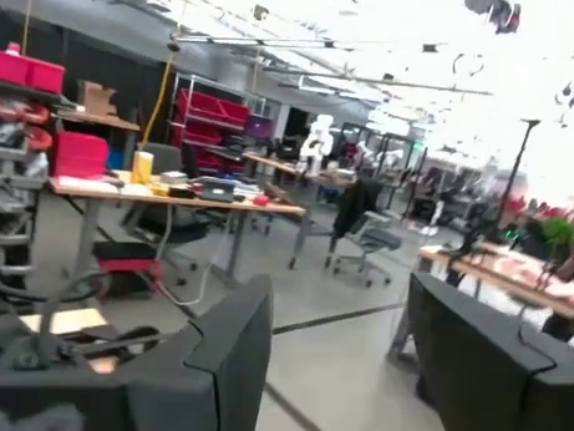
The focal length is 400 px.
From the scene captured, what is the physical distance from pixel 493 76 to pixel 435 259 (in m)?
3.003

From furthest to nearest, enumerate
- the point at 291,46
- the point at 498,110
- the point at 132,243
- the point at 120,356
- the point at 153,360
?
the point at 291,46
the point at 498,110
the point at 132,243
the point at 120,356
the point at 153,360

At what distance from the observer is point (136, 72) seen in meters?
4.818

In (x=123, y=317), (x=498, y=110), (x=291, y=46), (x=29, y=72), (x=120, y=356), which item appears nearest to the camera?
(x=120, y=356)

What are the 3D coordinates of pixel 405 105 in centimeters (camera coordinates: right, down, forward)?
(149.7, -139.1, 505.6)

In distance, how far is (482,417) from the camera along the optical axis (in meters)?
0.069

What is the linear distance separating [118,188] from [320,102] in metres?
3.686

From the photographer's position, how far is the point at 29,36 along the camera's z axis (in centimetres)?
390.6

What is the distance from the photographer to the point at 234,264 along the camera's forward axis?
3385mm

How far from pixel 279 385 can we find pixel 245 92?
4256mm

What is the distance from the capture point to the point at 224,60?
5.568 m

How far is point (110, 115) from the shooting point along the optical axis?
4.652 metres

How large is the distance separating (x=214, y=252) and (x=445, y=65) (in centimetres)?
341.8

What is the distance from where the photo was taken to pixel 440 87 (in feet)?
15.781

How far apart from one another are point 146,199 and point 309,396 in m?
1.421

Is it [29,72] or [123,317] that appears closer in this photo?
[29,72]

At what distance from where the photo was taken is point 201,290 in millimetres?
3063

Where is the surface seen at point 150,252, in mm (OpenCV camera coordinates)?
(-914, 247, 2725)

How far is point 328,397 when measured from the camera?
7.241 feet

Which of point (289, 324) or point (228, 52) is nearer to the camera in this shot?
point (289, 324)

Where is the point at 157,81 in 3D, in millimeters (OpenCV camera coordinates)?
(-1571, -1626, 4963)

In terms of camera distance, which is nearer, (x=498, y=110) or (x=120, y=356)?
(x=120, y=356)

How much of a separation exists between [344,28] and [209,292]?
366.8cm
